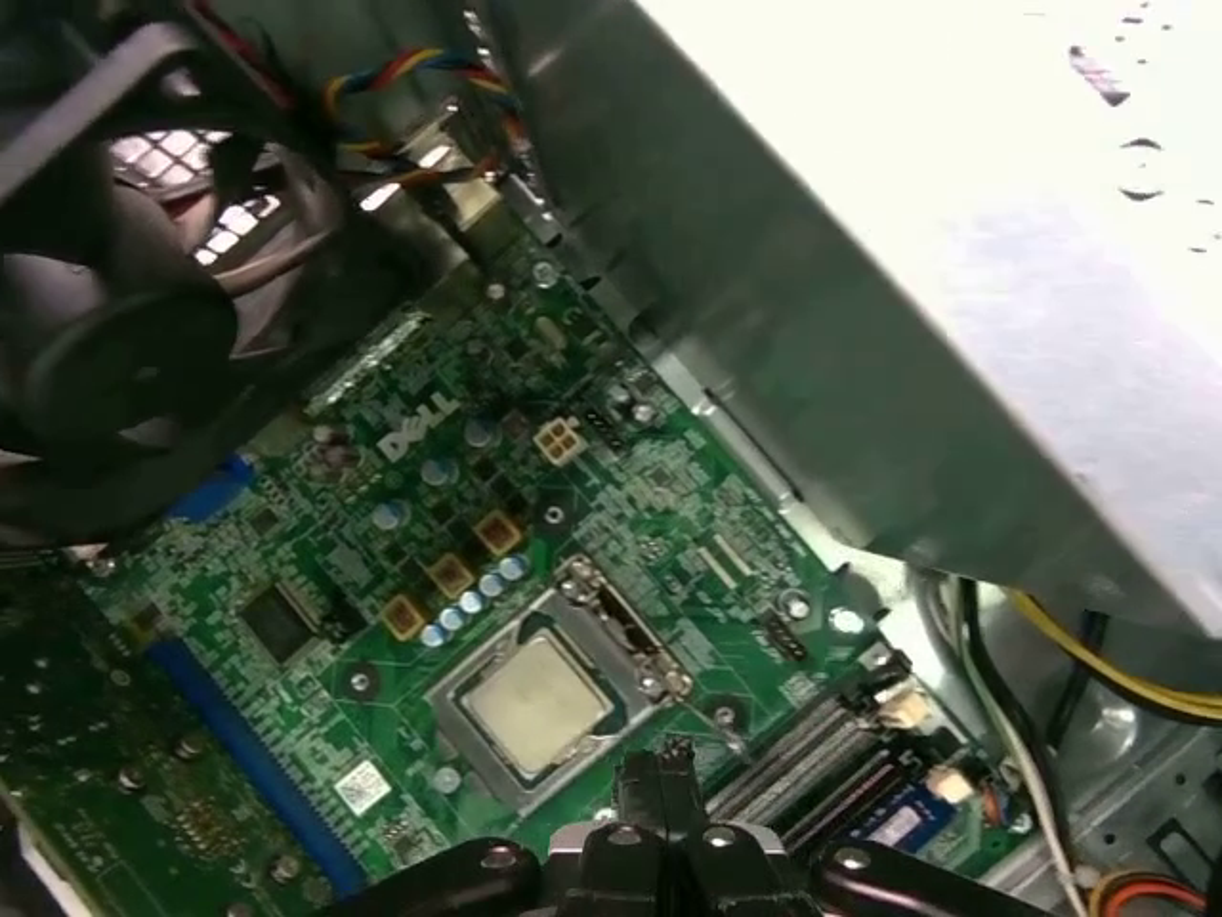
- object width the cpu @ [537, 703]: 3.2 cm
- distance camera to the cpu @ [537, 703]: 21.3 cm
